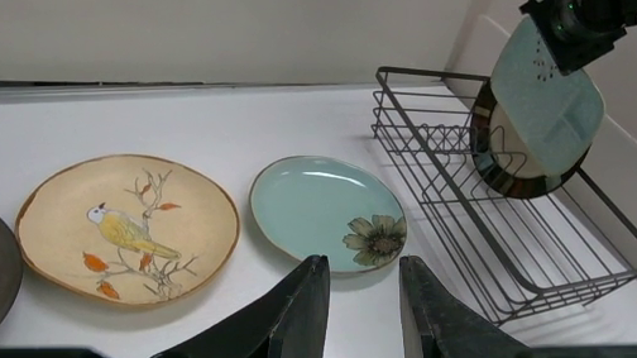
The cream floral plate at (125, 228) is how far from the camera?
(A) 93 cm (B) 174 cm (C) 50 cm (D) 26 cm
C
Estimate how far the cream floral plate at (125, 228) sits to the left or right of the gripper tips.
(A) 25 cm to the left (B) 25 cm to the right
A
